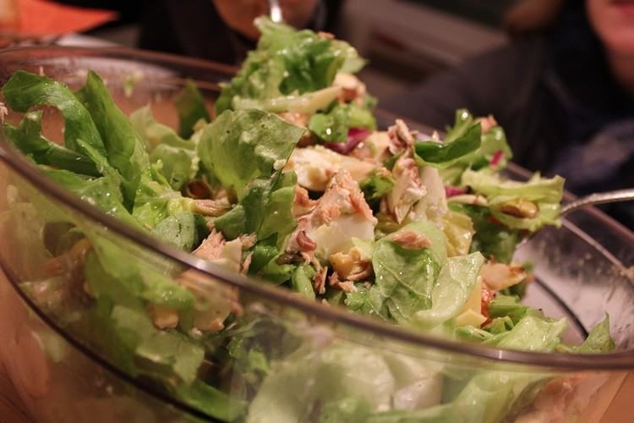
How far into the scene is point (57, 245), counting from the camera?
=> 377 mm
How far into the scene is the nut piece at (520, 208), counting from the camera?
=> 503 mm
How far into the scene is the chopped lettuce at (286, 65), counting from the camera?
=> 527 mm
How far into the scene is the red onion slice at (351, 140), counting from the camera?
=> 506 mm
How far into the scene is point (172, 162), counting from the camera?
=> 475 mm
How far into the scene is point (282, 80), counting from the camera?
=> 525 mm
